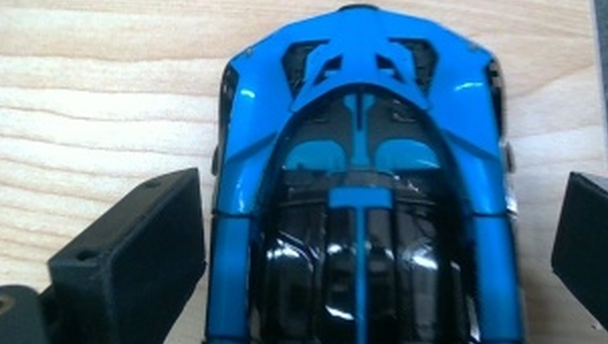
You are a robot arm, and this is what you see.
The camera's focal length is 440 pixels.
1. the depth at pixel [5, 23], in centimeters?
approximately 15.6 cm
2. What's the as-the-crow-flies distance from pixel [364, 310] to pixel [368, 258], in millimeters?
approximately 9 mm
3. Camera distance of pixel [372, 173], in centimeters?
approximately 8.1 cm
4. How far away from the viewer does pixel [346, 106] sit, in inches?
approximately 3.4 in
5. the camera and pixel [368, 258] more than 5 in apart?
no
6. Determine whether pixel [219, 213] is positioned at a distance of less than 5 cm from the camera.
no
